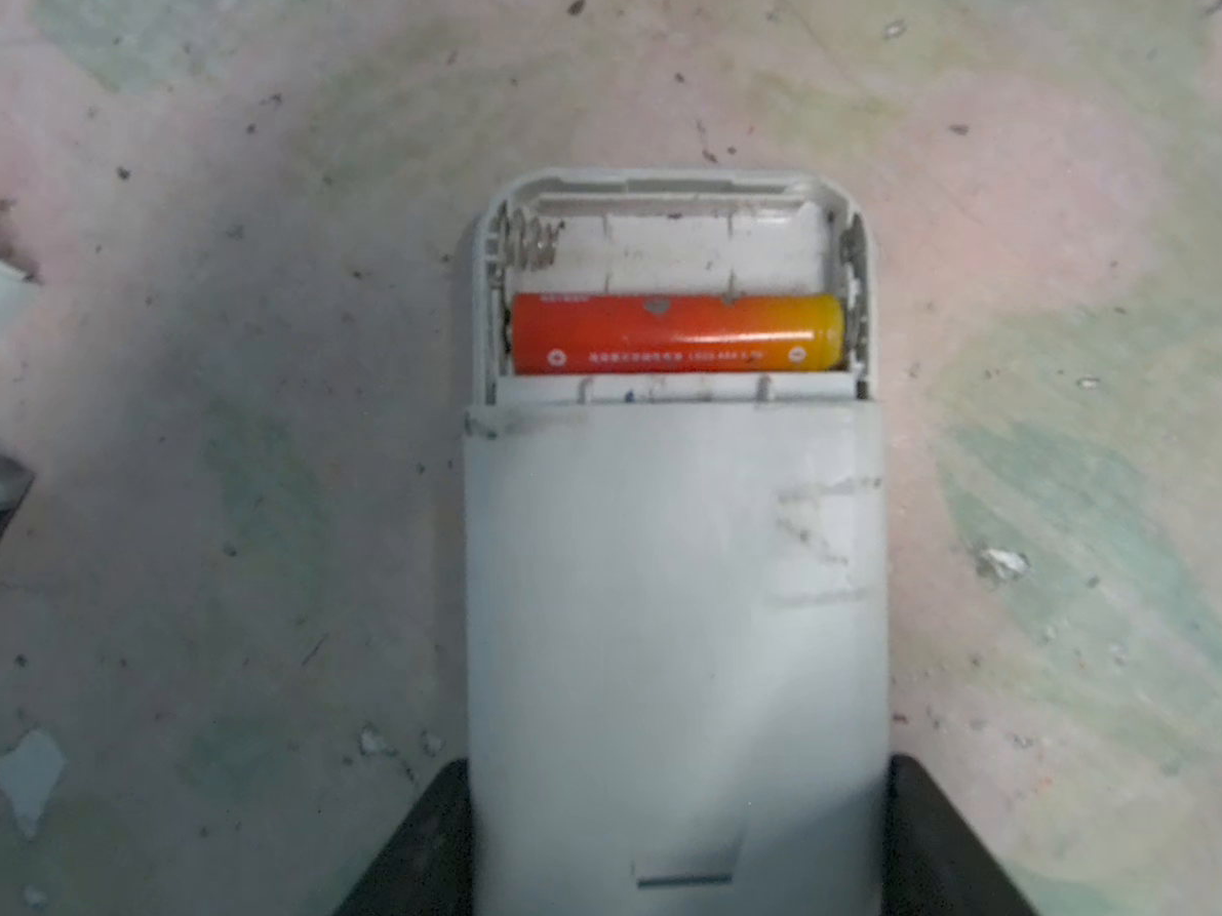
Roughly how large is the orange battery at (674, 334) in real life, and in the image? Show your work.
True size ~ 4.5 cm
Endpoints: (509, 334), (843, 334)
Size in pixels = 843 - 509 = 334 px
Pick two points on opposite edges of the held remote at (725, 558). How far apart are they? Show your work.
True size ~ 5.4 cm
Endpoints: (466, 562), (888, 557)
Size in pixels = sqrt((888 - 466)**2 + (562 - 557)**2) = 422 px
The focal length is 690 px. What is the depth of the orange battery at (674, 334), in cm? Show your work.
Distance from the camera = focal length * true size / size in pixels = 690 * 4.5 / 334 = 9.3 cm
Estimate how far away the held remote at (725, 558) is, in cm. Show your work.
Distance from the camera = focal length * true size / size in pixels = 690 * 5.4 / 422 = 8.8 cm
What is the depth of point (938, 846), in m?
0.07
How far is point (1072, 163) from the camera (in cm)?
9.8
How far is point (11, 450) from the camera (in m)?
0.12
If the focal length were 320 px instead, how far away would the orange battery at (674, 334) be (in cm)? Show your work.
Distance from the camera = focal length * true size / size in pixels = 320 * 4.5 / 334 = 4.3 cm
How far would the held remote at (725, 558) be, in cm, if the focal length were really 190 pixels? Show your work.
Distance from the camera = focal length * true size / size in pixels = 190 * 5.4 / 422 = 2.4 cm
